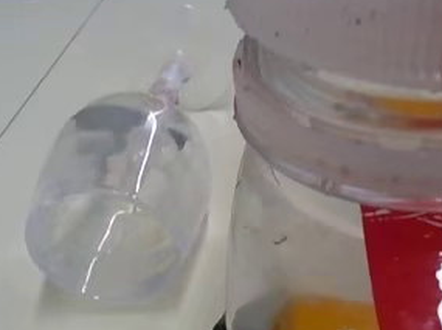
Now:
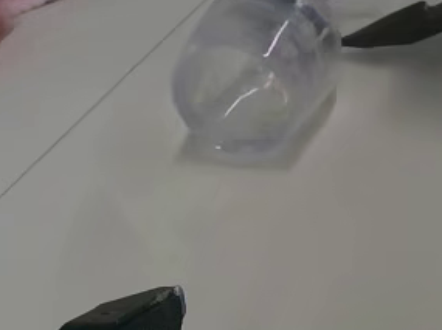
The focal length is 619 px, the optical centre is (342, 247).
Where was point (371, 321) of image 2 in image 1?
out of view
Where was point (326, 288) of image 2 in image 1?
out of view
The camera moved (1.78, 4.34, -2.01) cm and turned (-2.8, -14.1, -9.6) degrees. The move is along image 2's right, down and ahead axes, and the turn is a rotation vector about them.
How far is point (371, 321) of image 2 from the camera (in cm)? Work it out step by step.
In image 1: out of view, so can't triangulate
Estimated depth ≈ 22.2 cm
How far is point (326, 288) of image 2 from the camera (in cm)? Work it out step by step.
In image 1: out of view, so can't triangulate
Estimated depth ≈ 23.6 cm
